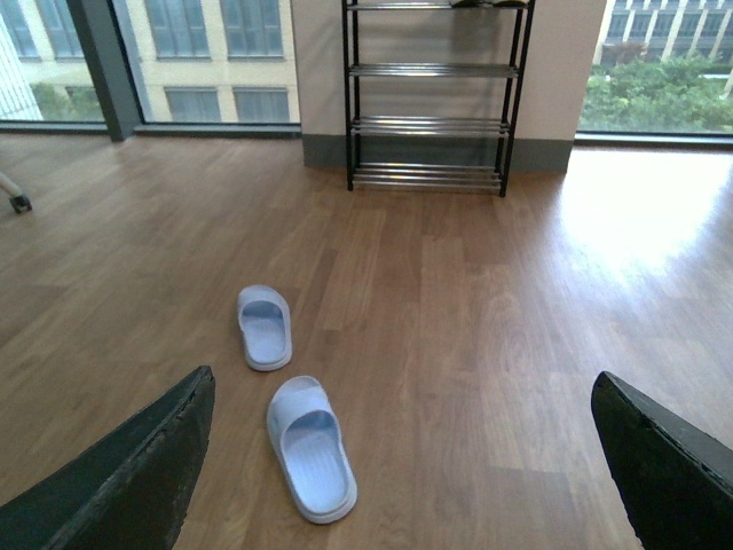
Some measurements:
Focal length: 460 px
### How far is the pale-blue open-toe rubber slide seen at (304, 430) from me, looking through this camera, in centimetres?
66.1 centimetres

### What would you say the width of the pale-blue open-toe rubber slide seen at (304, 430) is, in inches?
3.6 inches

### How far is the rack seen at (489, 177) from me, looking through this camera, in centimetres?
152.2 centimetres

